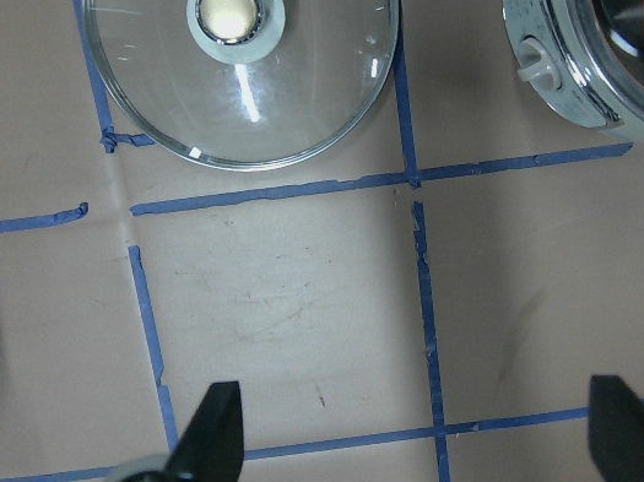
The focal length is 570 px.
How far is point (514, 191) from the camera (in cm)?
47.3
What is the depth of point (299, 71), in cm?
44.8
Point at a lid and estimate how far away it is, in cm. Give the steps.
Location: (155, 77)
Edges: (86, 32), (398, 32)
Span in pixels = 398 - 86 = 312 px
Real span ≈ 23.8 cm
Distance = focal length · real span / span in pixels = 570 · 23.8 / 312 = 43.5 cm
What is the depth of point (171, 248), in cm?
47.2
